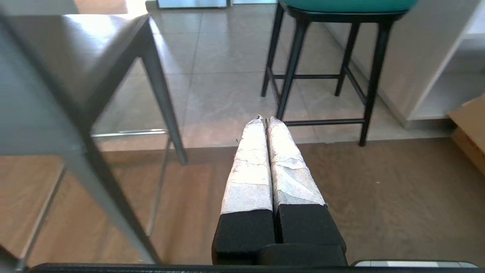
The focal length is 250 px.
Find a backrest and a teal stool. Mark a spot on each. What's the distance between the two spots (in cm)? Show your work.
Backrest: pixel (41, 115), depth ≈ 28.1 cm
Teal stool: pixel (356, 11), depth ≈ 67.1 cm
Gap across the image ≈ 63.1 cm
Depth gap = 67.1 - 28.1 = 39.0 cm
Total distance = √(gap across the image² + depth gap²) = √(63.1² + 39.0²) = 74.2 cm
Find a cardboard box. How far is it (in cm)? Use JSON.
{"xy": [467, 116], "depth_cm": 95.7}
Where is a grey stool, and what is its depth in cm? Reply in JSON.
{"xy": [69, 54], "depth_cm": 43.7}
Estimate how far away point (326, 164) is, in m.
1.005
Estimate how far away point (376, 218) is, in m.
0.844
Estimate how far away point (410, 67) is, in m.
1.008
